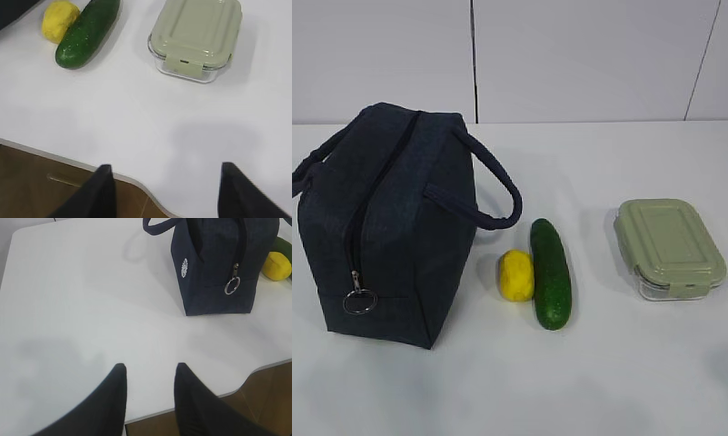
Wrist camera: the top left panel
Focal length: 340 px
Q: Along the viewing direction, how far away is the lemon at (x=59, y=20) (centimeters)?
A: 46.8 centimeters
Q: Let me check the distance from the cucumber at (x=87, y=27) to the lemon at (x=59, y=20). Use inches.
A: 1.6 inches
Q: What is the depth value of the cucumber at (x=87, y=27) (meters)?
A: 0.461 meters
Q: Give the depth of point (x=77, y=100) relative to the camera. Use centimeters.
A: 44.3 centimeters
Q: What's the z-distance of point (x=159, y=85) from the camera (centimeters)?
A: 46.0 centimeters
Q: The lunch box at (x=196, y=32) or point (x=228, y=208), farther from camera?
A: The lunch box at (x=196, y=32)
